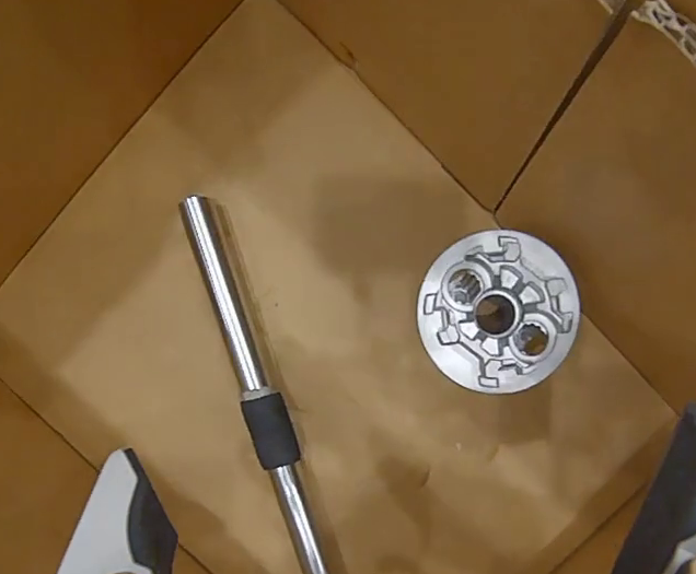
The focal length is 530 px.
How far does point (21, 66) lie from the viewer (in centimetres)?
20.0

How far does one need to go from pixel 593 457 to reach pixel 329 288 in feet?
0.494

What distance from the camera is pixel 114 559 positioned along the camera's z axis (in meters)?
0.086

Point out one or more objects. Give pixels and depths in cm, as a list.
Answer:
- metal rod (267, 426): 23.9 cm

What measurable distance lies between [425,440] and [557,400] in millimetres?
67

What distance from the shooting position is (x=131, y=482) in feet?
0.323

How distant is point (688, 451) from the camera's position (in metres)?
0.080

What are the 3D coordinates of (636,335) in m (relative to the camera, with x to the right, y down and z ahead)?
(0.115, 0.020, 0.204)

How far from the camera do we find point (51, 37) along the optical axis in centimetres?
20.1

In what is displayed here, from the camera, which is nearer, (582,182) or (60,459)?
(582,182)

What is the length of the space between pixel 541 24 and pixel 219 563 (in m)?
0.258

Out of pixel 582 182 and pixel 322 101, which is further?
pixel 322 101

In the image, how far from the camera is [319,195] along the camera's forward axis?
25.9 centimetres

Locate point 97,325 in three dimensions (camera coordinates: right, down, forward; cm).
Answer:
(-11.9, 2.1, 26.7)

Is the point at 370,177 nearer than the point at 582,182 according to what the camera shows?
No

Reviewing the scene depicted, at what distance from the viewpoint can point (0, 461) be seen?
0.227 metres

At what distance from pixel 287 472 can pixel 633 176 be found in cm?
18.9

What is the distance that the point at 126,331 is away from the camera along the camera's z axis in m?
0.265
